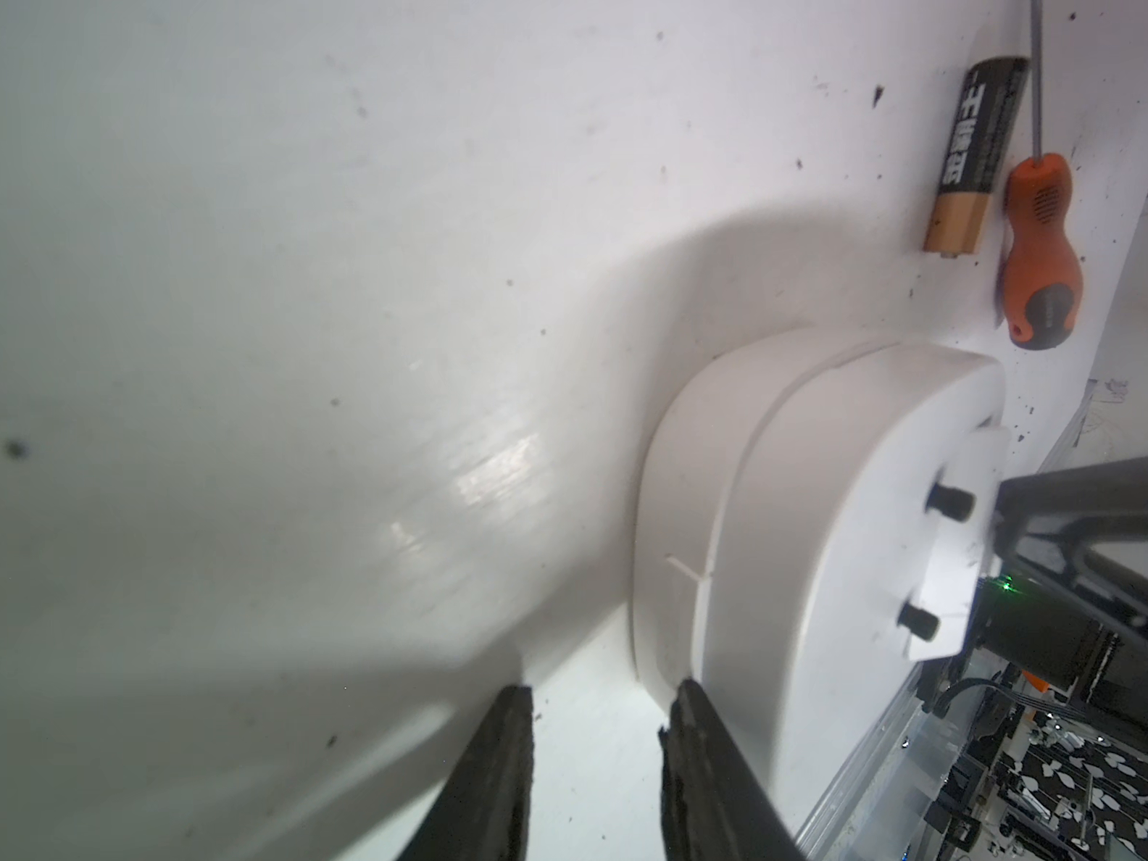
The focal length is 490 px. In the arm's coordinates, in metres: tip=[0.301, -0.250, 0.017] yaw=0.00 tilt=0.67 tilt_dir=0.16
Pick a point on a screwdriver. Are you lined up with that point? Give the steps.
Screwdriver: pixel (1042, 279)
Where the gripper would land, going straight down: (571, 668)
Error right in the image ≈ 0.226 m
Error up in the image ≈ 0.063 m
Image right, in the arm's axes = (cos(yaw), sin(yaw)) = (cos(0.00), sin(0.00)) = (1.000, 0.000)
Image up, in the arm's axes = (-sin(yaw), cos(yaw)) = (0.000, 1.000)
Move = error right × image right + error up × image up = 0.226 × (1.000, 0.000) + 0.063 × (0.000, 1.000) = (0.226, 0.063) m
Target = tip + move = (0.301, -0.250) + (0.226, 0.063) = (0.527, -0.187) m
Length of the move = √(0.226² + 0.063²) = 0.235 m
Lined up (within 0.02 m)? 0.235 ≥ 0.02, so no
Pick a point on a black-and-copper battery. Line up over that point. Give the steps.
Black-and-copper battery: pixel (989, 101)
Where the gripper would land, going straight down: (571, 668)
Error right in the image ≈ 0.139 m
Error up in the image ≈ 0.112 m
Image right, in the arm's axes = (cos(yaw), sin(yaw)) = (cos(0.00), sin(0.00)) = (1.000, 0.000)
Image up, in the arm's axes = (-sin(yaw), cos(yaw)) = (0.000, 1.000)
Move = error right × image right + error up × image up = 0.139 × (1.000, 0.000) + 0.112 × (0.000, 1.000) = (0.139, 0.112) m
Target = tip + move = (0.301, -0.250) + (0.139, 0.112) = (0.440, -0.138) m
Length of the move = √(0.139² + 0.112²) = 0.179 m
Lined up before moving (within 0.02 m)? 0.179 ≥ 0.02, so no
